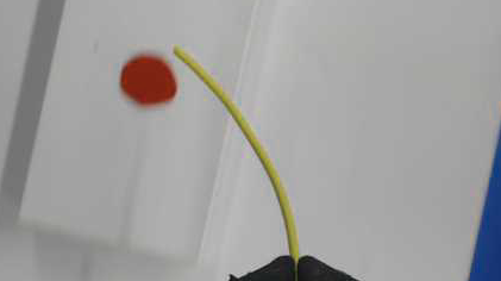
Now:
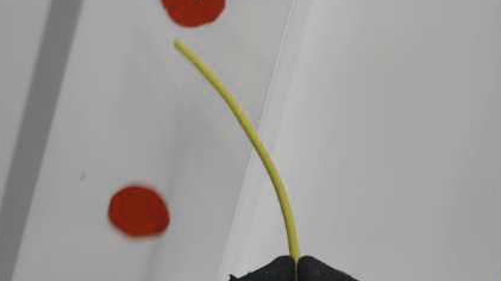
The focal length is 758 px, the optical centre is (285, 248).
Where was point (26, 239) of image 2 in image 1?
[44, 111]
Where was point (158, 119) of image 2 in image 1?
out of view
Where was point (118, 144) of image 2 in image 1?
[126, 17]
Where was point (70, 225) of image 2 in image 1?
[85, 96]
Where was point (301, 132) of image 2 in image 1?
[298, 10]
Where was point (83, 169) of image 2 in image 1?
[95, 42]
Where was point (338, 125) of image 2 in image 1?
[333, 2]
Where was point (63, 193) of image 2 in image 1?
[77, 65]
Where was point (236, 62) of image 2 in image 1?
out of view
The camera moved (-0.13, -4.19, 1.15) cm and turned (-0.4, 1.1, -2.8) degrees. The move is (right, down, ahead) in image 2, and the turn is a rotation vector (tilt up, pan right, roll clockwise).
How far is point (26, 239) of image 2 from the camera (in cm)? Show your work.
In image 1: (44, 111)
Lens distortion: small
With the camera's turn undone = (44, 111) rotated by (0.4, -1.1, 2.8) degrees = (35, 93)
Disparity in y = 93 - 239 = -146 px
Pixels from centre = 93 - 248 = -155 px
Depth = (focal length * move down - pixels from centre * move ahead) / disparity = (758 * (-4.19) - (-155) * 1.15) / (-146) = (-3176.02 - (-178.25)) / (-146) = -2997.77 / (-146) = 20.5 cm
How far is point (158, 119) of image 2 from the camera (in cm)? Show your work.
In image 1: out of view, so can't triangulate
Depth ~ 20.4 cm
